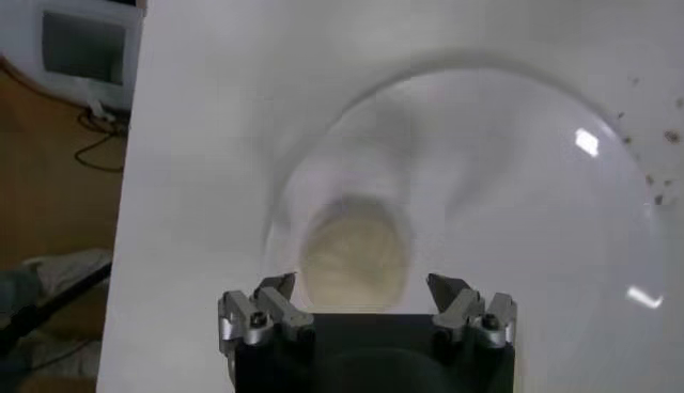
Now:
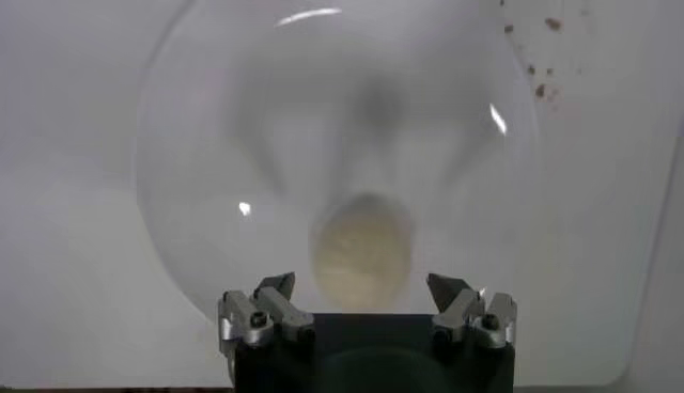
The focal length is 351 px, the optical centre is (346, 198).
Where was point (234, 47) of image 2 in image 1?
[369, 151]
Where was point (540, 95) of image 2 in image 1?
[657, 203]
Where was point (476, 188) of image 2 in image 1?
[591, 294]
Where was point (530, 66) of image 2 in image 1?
[648, 176]
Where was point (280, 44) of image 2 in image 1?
[411, 148]
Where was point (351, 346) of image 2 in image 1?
on the gripper
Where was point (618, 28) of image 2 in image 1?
out of view
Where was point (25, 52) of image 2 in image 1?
[181, 148]
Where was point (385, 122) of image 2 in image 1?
[504, 225]
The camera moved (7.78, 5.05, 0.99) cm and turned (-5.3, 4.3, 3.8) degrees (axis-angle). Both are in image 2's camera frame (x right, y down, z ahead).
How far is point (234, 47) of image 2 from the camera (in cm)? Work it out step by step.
Match in image 1: (369, 151)
Lens distortion: small
With the camera's turn undone = (369, 151) rotated by (5.3, -4.3, -3.8) degrees = (338, 117)
Parallax in x = 338 - 234 = 104 px
Pixels from centre = 338 - 346 = -8 px
Depth = (focal length · move right - pixels from centre · move ahead) / parallax = (351 · 7.78 - (-8) · 0.99) / 104 = (2730.78 - (-7.92)) / 104 = 2738.7 / 104 = 26.3 cm
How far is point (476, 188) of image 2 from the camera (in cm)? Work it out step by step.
Match in image 1: (591, 294)
Lens distortion: small
With the camera's turn undone = (591, 294) rotated by (5.3, -4.3, -3.8) degrees = (554, 242)
Parallax in x = 554 - 476 = 78 px
Pixels from centre = 554 - 346 = 208 px
Depth = (focal length · move right - pixels from centre · move ahead) / parallax = (351 · 7.78 - 208 · 0.99) / 78 = (2730.78 - 205.92) / 78 = 2524.86 / 78 = 32.4 cm
